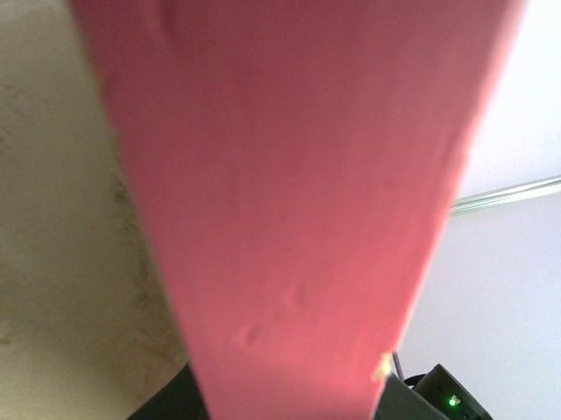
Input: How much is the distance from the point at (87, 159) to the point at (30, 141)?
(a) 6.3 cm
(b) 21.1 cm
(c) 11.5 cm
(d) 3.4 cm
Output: d
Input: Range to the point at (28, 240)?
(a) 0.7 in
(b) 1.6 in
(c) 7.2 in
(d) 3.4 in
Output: c
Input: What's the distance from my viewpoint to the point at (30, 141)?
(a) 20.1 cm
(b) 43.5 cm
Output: a
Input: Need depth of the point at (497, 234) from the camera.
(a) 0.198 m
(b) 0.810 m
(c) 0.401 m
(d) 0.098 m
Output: b
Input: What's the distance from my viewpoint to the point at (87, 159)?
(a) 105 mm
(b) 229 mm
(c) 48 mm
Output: b
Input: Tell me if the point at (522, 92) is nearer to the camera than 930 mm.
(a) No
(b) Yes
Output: b
